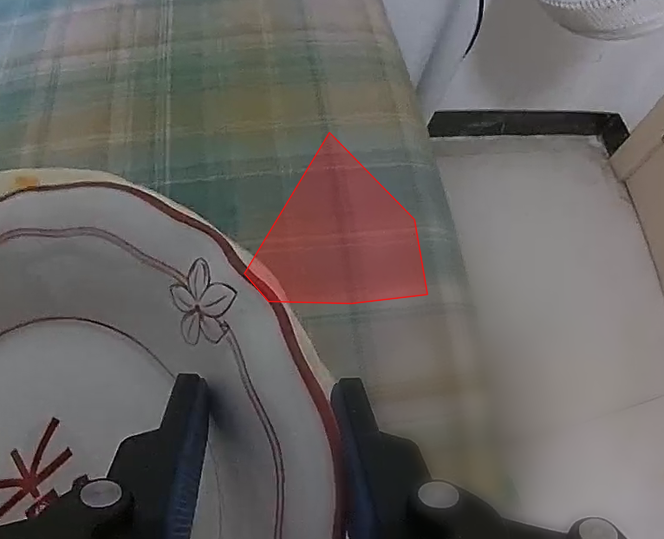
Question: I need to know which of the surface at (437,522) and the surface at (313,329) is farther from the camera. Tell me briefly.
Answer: The more distant is the surface at (313,329).

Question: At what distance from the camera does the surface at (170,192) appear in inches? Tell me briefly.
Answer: Around 8.1 in.

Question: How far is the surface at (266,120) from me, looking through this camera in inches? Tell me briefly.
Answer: It's about 8.8 in away.

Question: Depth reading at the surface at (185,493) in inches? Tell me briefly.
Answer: Around 3.1 in.

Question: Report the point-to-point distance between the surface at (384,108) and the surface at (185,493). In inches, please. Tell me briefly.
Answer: It comes to 7.7 in.

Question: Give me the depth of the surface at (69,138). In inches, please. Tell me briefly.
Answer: Roughly 8.3 in.

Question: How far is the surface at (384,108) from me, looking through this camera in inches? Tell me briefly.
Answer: Maybe 9.2 in.

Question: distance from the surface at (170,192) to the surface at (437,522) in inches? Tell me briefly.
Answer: The distance is about 6.8 in.

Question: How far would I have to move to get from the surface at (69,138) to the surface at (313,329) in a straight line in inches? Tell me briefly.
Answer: approx 5.4 in

